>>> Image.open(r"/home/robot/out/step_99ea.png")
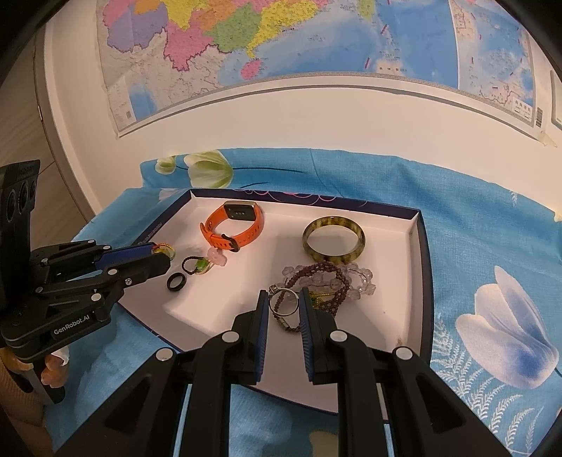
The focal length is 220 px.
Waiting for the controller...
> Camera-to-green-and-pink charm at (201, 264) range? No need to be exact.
Somewhere near 203 millimeters.
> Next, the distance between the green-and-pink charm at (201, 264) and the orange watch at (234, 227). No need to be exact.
Just about 66 millimeters.
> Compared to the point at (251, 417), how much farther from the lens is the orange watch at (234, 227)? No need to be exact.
It's 143 millimeters deeper.
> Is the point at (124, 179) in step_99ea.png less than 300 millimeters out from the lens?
no
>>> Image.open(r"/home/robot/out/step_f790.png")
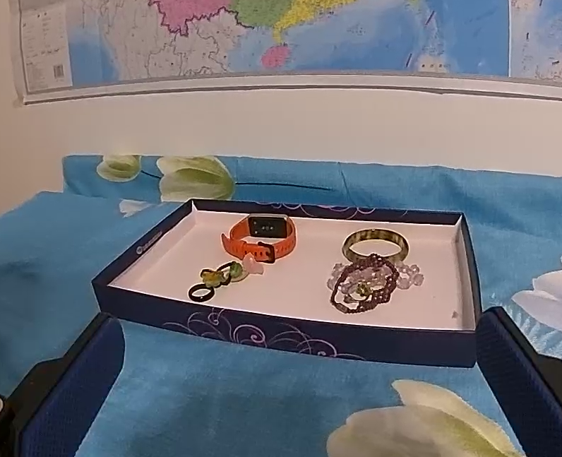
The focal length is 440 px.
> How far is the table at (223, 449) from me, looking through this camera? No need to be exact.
223 millimeters, roughly.
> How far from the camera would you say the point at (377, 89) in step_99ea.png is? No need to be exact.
That's 194 millimeters.
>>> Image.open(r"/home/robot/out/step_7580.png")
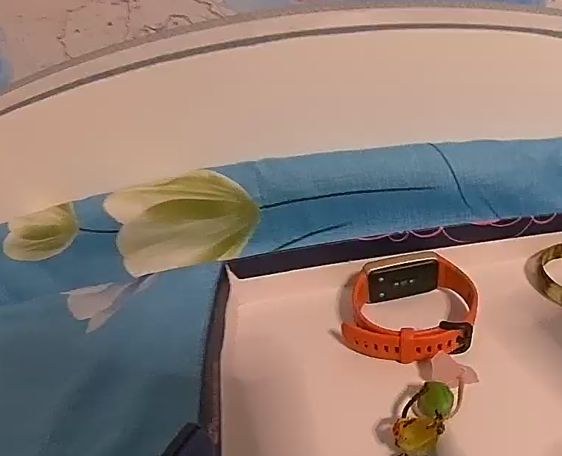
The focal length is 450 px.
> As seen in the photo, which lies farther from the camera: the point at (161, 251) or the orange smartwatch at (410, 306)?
The point at (161, 251) sits farther back.
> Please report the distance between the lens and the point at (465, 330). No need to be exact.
Somewhere near 193 millimeters.
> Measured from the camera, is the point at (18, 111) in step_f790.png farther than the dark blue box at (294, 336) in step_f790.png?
yes
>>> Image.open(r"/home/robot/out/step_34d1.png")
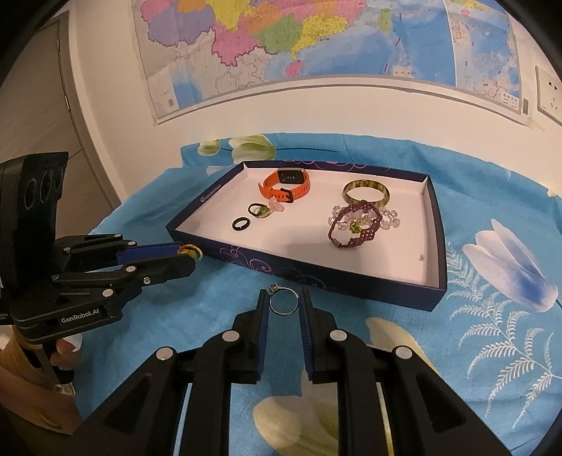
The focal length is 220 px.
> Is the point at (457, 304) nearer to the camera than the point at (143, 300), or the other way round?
The point at (457, 304) is nearer the lens.
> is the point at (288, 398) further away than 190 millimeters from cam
no
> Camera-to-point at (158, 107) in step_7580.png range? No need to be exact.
It's 331 millimeters away.
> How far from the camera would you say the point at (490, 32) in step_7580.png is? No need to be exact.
I'd say 290 millimeters.
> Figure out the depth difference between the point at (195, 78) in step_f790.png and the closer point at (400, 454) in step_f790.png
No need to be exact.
My estimate is 340 millimeters.
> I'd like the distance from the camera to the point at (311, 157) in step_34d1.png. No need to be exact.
Maybe 379 millimeters.
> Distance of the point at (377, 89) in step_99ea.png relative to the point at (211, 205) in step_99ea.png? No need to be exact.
Close to 269 millimeters.
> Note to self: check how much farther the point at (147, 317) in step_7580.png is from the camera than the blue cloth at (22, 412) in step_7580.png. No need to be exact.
That's about 52 millimeters.
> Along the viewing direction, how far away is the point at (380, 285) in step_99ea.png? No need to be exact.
Roughly 166 millimeters.
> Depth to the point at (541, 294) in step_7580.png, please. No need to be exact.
224 millimeters or so.
